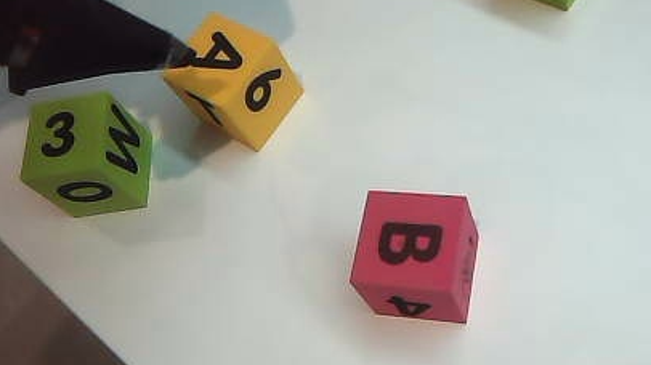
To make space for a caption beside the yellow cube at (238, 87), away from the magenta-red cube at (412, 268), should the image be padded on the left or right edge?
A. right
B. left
B
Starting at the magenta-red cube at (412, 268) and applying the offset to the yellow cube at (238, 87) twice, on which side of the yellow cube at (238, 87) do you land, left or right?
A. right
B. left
B
